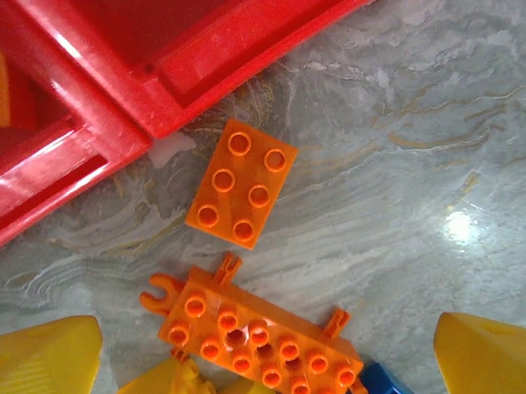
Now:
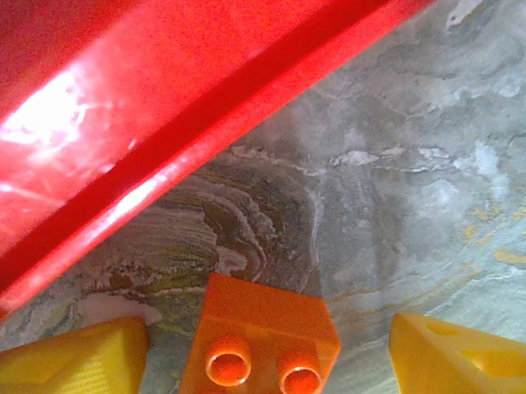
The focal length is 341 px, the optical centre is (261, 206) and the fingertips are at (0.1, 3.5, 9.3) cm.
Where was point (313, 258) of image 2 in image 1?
[287, 121]
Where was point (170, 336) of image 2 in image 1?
[197, 160]
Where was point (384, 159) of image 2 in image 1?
[329, 69]
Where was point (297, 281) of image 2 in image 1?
[277, 135]
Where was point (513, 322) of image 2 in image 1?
[399, 184]
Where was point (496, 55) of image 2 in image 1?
[387, 24]
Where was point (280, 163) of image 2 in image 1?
[275, 62]
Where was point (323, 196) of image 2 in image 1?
[296, 84]
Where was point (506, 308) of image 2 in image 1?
[395, 174]
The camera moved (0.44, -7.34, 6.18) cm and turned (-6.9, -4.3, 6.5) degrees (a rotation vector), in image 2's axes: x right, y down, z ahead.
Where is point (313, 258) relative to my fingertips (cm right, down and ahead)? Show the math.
In image 1: (287, 121)
Lens distortion: small
Corrected for the turn = (287, 121) rotated by (6.9, 4.3, -6.5) degrees = (302, 71)
Shift in y = 71 - 258 = -187 px
Pixels from centre = 71 - 206 = -135 px
Depth = (focal length · move down - pixels from centre · move ahead) / shift = (341 · (-7.34) - (-135) · 6.18) / (-187) = (-2502.94 - (-834.3)) / (-187) = -1668.64 / (-187) = 8.9 cm
Right of the camera = (x - centre x) · depth / focal length = (313 - 261) · 8.9 / 341 = 1.4 cm
Down from the camera = (y - centre y) · depth / focal length = (258 - 206) · 8.9 / 341 = 1.4 cm
From the fingertips = (right, down, depth) - fingertips = (1.4, 1.4, 8.9) - (0.1, 3.5, 9.3) = (1.3, -2.1, -0.4) cm
Between the fingers? no
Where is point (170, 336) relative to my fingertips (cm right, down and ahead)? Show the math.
In image 1: (197, 160)
Lens distortion: small
Corrected for the turn = (197, 160) rotated by (6.9, 4.3, -6.5) degrees = (215, 124)
Shift in y = 124 - 336 = -212 px
Pixels from centre = 124 - 206 = -82 px
Depth = (focal length · move down - pixels from centre · move ahead) / shift = (341 · (-7.34) - (-82) · 6.18) / (-212) = (-2502.94 - (-506.76)) / (-212) = -1996.18 / (-212) = 9.4 cm
Right of the camera = (x - centre x) · depth / focal length = (170 - 261) · 9.4 / 341 = -2.5 cm
Down from the camera = (y - centre y) · depth / focal length = (336 - 206) · 9.4 / 341 = 3.6 cm
From the fingertips = (right, down, depth) - fingertips = (-2.5, 3.6, 9.4) - (0.1, 3.5, 9.3) = (-2.6, 0.1, 0.1) cm
Between the fingers? maybe
